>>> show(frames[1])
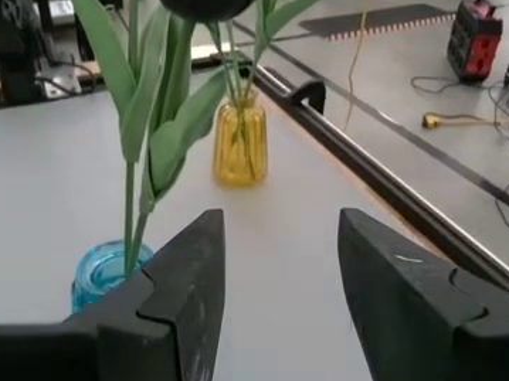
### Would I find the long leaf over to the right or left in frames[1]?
left

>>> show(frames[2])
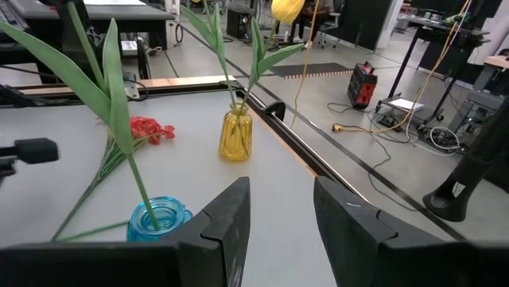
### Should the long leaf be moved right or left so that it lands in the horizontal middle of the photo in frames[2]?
right

